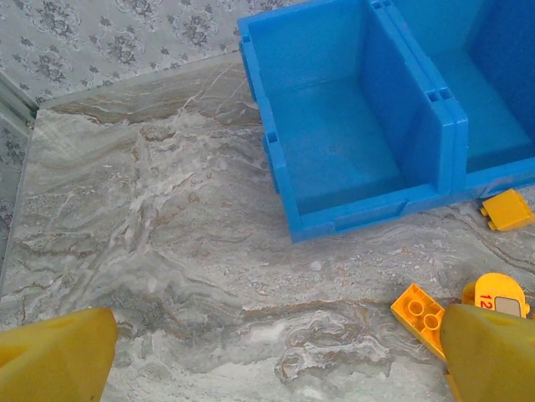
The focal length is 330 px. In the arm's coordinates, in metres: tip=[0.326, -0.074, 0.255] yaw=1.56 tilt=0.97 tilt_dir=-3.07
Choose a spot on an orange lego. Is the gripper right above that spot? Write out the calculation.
Orange lego: at (415, 309)
Spot straight below the gripper: (309, 367)
Gap right in the picture ≈ 0.098 m
Gap up in the picture ≈ 0.045 m
Picture right, in the arm's axes = (cos(yaw), sin(yaw)) = (cos(1.56), sin(1.56)) = (0.011, 1.000)
Picture up, in the arm's axes = (-sin(yaw), cos(yaw)) = (-1.000, 0.011)
Move = gap right × picture right + gap up × picture up = 0.098 × (0.011, 1.000) + 0.045 × (-1.000, 0.011) = (-0.044, 0.098) m
Goal = tip + move = (0.326, -0.074) + (-0.044, 0.098) = (0.282, 0.024) m
Length of the move = √((-0.044)² + 0.098²) = 0.107 m
Lined up (within 0.02 m)? 0.107 ≥ 0.02, so no
